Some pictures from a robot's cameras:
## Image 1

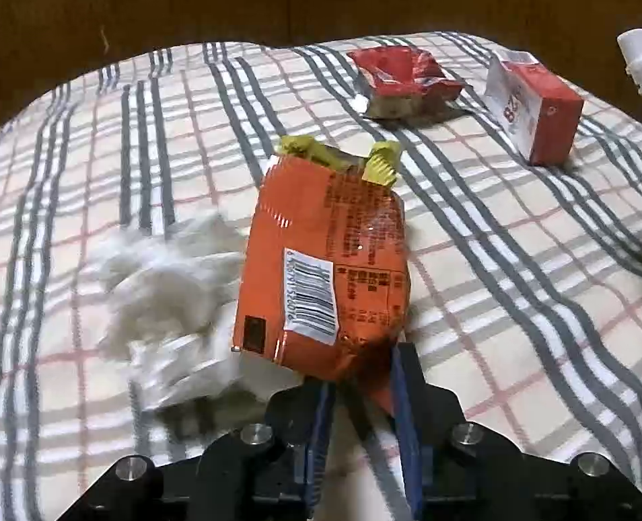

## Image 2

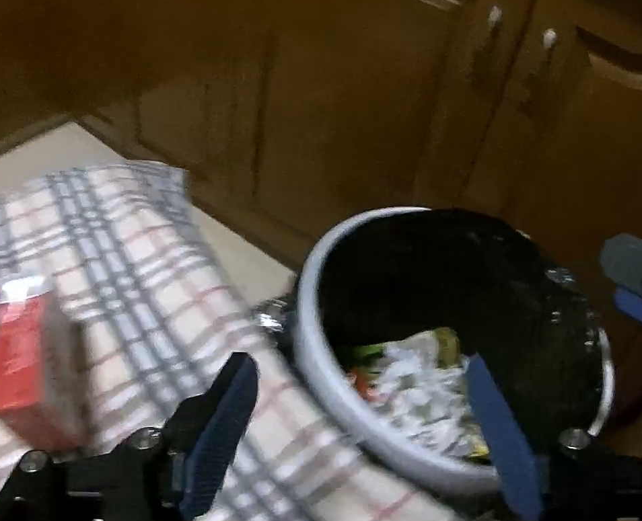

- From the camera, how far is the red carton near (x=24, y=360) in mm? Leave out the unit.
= 148
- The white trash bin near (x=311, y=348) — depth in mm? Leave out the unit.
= 198
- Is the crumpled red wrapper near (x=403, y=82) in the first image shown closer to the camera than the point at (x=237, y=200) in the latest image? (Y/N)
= Y
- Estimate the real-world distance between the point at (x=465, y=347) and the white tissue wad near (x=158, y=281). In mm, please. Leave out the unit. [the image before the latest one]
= 115
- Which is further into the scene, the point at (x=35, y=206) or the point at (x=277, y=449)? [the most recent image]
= point at (x=35, y=206)
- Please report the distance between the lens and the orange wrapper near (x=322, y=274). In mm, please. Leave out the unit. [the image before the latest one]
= 110
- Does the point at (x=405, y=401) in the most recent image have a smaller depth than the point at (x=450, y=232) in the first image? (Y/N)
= N
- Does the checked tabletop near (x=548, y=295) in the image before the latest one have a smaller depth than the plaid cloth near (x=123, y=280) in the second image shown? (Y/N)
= Y
